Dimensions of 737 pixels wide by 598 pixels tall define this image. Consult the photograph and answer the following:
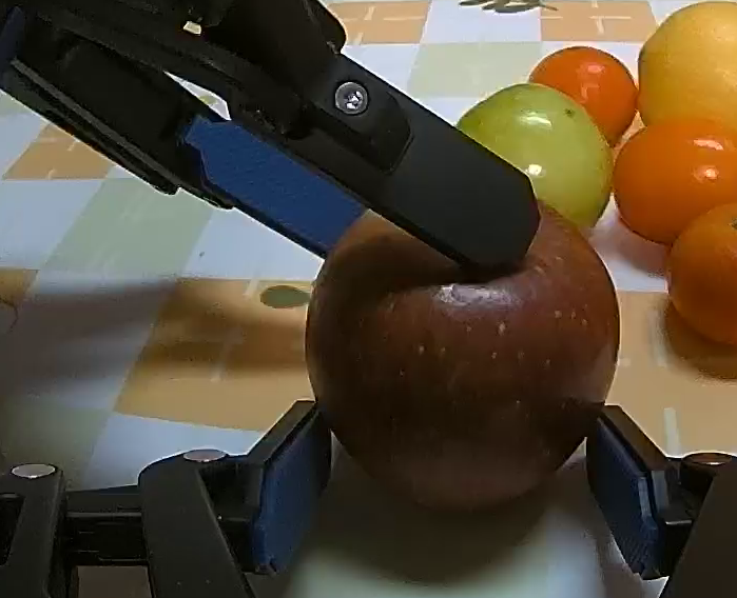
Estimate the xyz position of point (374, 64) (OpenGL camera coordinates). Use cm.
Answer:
(0.2, 10.1, -32.9)

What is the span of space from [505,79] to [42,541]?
0.887 feet

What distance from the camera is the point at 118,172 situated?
0.292m

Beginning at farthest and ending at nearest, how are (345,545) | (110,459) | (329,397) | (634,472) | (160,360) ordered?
(160,360), (110,459), (345,545), (329,397), (634,472)

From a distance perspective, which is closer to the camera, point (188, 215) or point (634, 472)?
point (634, 472)

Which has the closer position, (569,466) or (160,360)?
(569,466)

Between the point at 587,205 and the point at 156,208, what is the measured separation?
14.9cm

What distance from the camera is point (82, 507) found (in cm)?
9.2

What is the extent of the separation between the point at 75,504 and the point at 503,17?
322 mm

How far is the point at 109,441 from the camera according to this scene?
192mm

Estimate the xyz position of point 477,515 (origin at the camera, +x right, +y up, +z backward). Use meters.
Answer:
(0.022, -0.046, -0.161)

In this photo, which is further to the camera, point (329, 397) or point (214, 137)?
point (214, 137)

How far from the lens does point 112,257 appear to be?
25.0cm

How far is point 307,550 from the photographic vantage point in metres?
0.162

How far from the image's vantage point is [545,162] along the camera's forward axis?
195 millimetres

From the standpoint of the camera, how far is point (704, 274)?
0.570 ft

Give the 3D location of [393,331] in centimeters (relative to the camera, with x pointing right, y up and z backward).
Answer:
(0.4, -0.5, -11.7)

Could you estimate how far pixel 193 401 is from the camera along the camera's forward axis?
0.198m

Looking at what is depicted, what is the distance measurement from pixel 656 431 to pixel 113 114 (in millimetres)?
143

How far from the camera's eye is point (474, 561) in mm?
154

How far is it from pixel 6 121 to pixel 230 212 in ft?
0.544

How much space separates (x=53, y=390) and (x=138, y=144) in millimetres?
78

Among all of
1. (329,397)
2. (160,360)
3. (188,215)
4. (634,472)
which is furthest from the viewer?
(188,215)
